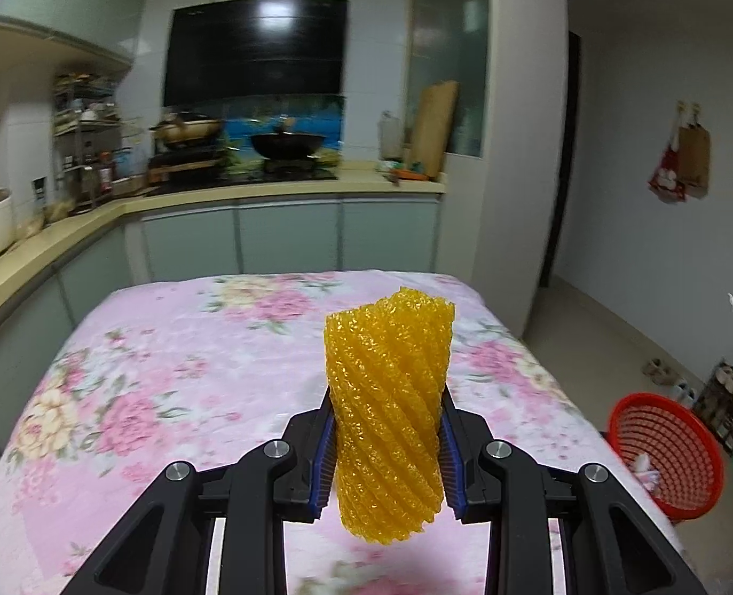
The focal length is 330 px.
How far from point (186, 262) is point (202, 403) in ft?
3.036

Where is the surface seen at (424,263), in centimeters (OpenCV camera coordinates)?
(23.1, -13.6, 130.7)

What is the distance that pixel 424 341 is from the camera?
0.300 ft

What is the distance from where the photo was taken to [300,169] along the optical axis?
50.40 inches

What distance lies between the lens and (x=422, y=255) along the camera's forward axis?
1.285 metres

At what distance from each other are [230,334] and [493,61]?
100.4 cm

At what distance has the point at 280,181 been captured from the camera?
3.522 ft

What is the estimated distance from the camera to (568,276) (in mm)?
2172

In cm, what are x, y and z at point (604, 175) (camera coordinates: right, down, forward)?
(157.6, -83.7, 167.1)

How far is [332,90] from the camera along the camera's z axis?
1297 millimetres

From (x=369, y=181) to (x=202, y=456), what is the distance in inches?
42.31

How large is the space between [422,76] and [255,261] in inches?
42.98

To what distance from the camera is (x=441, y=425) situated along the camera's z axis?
90mm

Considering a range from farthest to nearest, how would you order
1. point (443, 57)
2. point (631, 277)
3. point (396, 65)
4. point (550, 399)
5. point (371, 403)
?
point (631, 277), point (396, 65), point (443, 57), point (550, 399), point (371, 403)

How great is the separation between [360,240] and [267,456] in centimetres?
114.8

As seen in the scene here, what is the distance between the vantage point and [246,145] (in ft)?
4.619

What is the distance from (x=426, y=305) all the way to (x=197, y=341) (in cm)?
37.0

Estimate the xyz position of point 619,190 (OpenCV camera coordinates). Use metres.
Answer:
(1.616, -0.711, 1.580)

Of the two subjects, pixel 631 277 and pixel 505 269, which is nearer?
pixel 505 269

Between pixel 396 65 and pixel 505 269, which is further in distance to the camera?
pixel 396 65

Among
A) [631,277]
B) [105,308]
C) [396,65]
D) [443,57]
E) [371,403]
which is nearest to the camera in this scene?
[371,403]

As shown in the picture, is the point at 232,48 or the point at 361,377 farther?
the point at 232,48

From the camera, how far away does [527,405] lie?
0.966 feet
